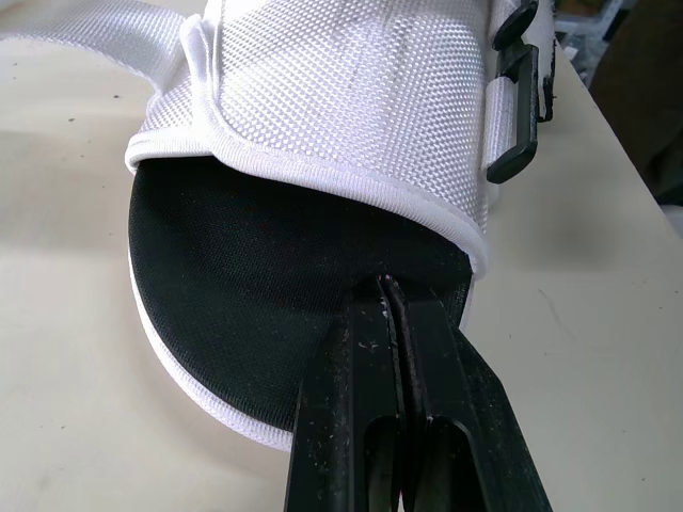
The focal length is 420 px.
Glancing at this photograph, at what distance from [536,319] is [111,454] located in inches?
4.60

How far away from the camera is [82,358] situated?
0.101 meters

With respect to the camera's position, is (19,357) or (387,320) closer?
(387,320)

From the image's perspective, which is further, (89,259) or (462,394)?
(89,259)

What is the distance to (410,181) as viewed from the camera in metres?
0.089

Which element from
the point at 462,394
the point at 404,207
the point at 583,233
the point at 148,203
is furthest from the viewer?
the point at 583,233

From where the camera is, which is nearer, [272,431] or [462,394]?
[462,394]

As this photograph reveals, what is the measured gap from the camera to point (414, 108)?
0.318 ft

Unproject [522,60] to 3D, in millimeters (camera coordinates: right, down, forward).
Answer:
(46, -50, 106)

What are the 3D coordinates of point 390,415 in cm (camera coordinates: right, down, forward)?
(0.6, 2.2, 5.8)

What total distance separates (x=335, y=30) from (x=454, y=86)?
0.032 m

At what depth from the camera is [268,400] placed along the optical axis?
3.60 inches

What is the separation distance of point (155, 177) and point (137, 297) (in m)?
0.035

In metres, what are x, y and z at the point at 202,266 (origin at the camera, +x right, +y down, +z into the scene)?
(-0.037, 0.003, 0.106)

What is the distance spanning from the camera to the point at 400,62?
100 millimetres

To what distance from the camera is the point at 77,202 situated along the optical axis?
0.420 feet

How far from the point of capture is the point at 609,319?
0.128 meters

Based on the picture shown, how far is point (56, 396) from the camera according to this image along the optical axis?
0.315ft

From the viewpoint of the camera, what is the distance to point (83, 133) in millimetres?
147

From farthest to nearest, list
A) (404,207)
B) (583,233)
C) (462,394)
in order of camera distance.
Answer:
1. (583,233)
2. (404,207)
3. (462,394)

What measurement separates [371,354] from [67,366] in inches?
3.17

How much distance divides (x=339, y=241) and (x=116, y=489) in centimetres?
7.5
